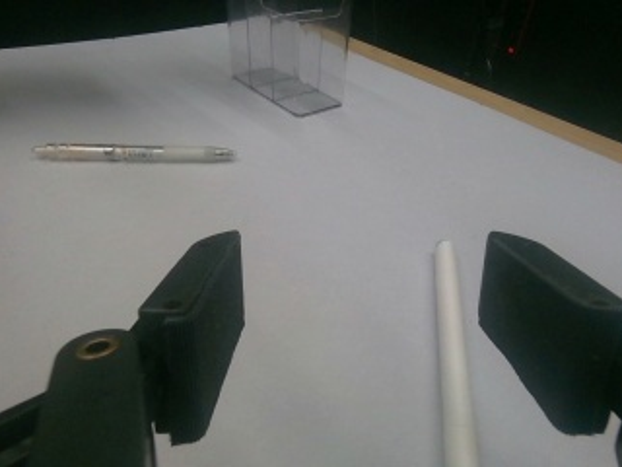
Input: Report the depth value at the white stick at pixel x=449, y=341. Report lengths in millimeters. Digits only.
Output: 203
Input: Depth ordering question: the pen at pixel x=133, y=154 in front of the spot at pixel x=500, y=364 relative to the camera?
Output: No
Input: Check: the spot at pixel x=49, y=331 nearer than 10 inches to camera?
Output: Yes
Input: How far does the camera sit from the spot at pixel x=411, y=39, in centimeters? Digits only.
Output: 162.3
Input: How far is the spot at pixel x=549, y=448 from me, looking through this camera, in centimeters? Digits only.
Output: 17.3
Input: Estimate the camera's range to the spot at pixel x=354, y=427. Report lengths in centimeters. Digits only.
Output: 17.6
